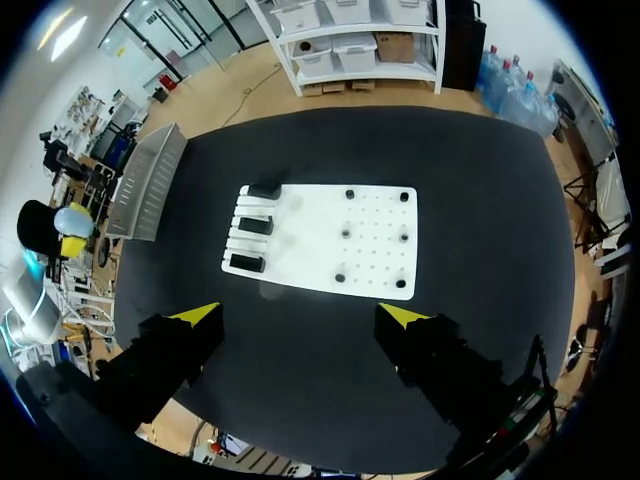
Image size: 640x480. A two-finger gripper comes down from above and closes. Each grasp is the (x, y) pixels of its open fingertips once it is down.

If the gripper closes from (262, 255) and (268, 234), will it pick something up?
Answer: No

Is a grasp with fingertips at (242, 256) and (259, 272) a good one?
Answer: No

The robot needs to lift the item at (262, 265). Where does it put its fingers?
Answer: [[248, 277], [252, 251]]

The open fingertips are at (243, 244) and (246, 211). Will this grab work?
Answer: Yes

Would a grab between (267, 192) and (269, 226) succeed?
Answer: No

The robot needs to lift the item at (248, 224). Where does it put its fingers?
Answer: [[258, 214], [259, 242]]

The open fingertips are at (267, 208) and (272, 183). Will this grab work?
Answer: Yes

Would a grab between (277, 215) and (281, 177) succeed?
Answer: Yes

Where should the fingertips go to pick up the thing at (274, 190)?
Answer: [[248, 201], [291, 199]]

